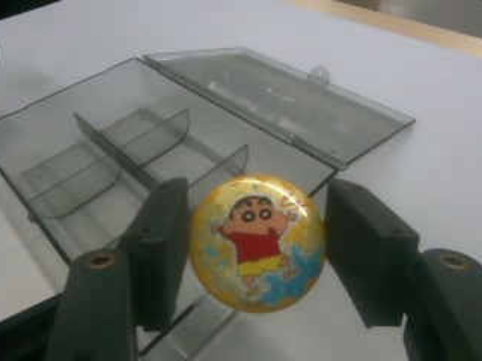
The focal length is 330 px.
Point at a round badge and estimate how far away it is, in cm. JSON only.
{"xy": [256, 229], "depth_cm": 8.5}
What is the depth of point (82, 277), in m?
0.06
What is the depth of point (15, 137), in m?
0.22
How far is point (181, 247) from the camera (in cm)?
8.4
